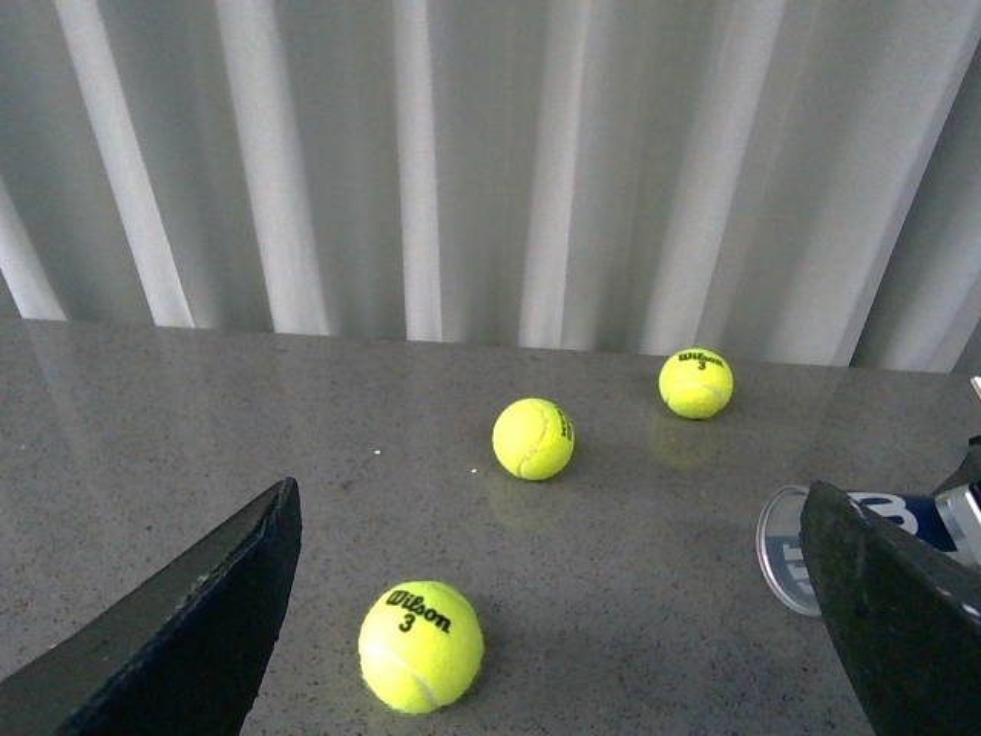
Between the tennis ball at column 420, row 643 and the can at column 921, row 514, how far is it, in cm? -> 26.7
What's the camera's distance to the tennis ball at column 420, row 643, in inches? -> 12.4
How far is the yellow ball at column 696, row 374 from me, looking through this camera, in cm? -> 57.5
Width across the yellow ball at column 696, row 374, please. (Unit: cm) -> 6.8
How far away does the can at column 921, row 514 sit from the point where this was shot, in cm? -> 31.3
